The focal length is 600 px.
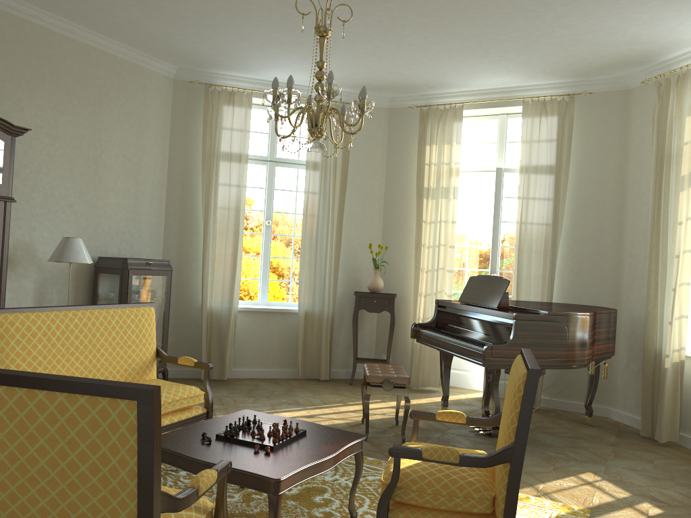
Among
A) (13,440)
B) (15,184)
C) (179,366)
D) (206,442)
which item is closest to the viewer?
(13,440)

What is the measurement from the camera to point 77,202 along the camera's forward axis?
5.97 metres

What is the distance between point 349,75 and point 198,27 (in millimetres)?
1856

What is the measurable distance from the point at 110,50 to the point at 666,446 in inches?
260

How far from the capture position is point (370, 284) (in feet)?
23.9

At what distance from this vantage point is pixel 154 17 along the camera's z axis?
5.45 metres

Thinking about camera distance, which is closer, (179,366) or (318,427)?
(318,427)

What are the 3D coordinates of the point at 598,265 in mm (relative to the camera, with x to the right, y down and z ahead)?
(2726, 69, 6456)

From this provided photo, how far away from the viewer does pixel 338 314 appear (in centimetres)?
757

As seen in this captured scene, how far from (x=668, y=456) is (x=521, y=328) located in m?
1.82

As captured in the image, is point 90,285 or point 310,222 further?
point 310,222

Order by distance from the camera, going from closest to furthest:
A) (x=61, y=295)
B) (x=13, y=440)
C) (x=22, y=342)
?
(x=13, y=440) → (x=22, y=342) → (x=61, y=295)

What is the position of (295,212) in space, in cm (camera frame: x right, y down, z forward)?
(-64, -60, 772)

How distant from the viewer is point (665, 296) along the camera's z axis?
5.42 m

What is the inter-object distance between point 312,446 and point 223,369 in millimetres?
3953

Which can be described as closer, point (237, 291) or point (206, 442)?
point (206, 442)

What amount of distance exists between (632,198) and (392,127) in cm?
300

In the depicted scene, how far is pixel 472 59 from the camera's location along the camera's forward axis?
6.04 meters

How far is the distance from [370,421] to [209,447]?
2794 mm

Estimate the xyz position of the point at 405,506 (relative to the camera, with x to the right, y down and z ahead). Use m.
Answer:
(0.26, 1.09, 2.63)

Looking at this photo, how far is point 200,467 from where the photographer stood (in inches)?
113

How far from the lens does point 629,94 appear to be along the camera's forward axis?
20.8 feet

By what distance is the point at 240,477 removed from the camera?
2.77m
